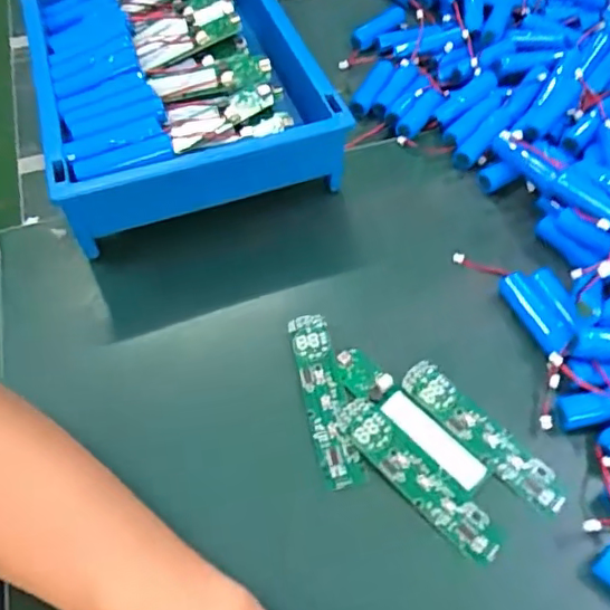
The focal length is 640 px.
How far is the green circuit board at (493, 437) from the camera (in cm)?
39.5
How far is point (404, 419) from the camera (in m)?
0.402
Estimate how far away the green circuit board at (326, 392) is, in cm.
41.3
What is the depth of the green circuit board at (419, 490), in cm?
38.1
